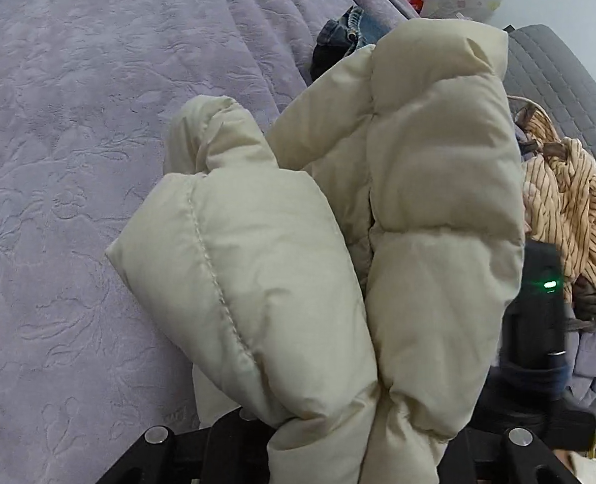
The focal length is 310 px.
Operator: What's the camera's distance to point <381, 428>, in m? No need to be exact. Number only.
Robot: 0.06
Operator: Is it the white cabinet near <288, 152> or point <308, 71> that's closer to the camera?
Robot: Not visible.
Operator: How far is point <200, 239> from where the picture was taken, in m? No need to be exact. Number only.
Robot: 0.07
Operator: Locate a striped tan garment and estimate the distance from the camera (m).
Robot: <575, 211>, 0.54 meters
